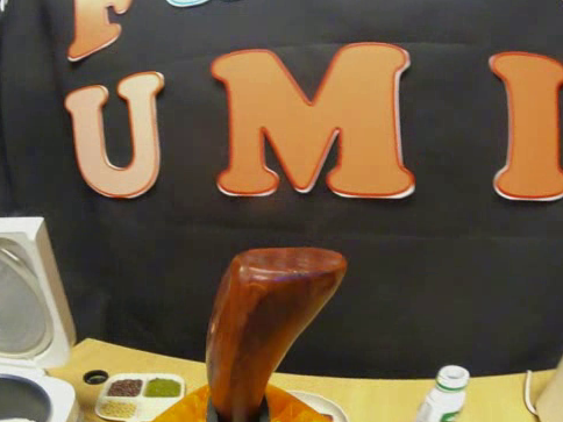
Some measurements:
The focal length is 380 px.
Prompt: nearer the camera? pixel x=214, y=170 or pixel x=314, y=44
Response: Pixel x=314, y=44.

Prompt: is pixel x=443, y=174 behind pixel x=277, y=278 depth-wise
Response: Yes.

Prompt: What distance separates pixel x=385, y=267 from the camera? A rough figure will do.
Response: 0.67 m.

